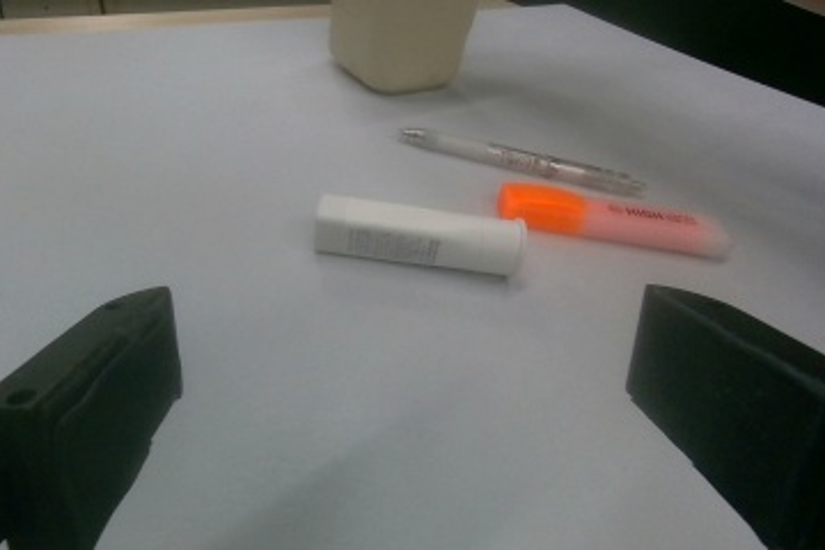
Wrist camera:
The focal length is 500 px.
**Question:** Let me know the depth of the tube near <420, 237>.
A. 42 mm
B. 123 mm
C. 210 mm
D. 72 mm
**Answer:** C

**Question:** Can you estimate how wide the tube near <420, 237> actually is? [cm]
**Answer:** 2.5 cm

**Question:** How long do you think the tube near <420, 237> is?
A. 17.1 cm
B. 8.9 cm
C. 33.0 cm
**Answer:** B

